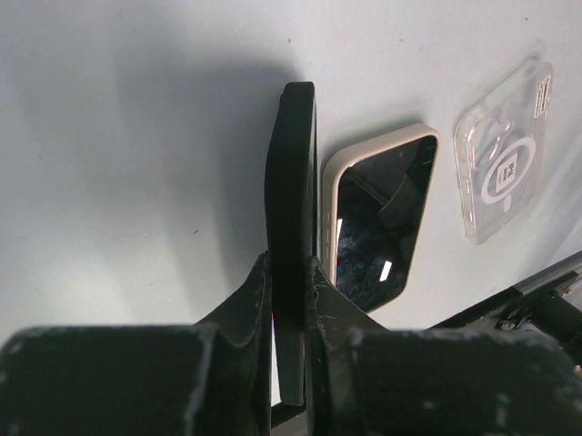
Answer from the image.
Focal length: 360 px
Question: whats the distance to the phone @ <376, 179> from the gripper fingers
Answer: 7.4 centimeters

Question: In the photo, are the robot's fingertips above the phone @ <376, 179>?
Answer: no

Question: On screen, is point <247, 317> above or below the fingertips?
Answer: below

